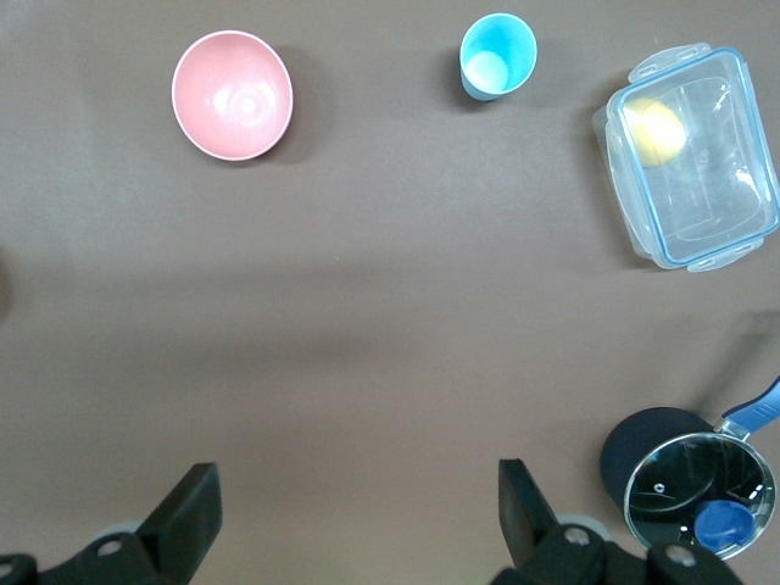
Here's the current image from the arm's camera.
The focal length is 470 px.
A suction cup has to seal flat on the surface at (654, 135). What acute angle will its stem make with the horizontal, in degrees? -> About 78°.
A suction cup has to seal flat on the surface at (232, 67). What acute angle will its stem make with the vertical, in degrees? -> About 27°.
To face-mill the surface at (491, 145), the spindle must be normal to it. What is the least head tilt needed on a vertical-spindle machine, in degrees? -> About 0°.
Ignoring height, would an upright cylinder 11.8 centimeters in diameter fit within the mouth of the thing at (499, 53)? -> No.
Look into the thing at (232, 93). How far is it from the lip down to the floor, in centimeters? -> About 3.0 centimeters.
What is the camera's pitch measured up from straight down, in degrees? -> About 11°.
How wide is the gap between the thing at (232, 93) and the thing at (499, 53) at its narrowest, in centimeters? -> About 19.1 centimeters.
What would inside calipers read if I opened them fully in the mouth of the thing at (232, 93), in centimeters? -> About 12.7 centimeters.
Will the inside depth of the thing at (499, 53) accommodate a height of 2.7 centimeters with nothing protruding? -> Yes.
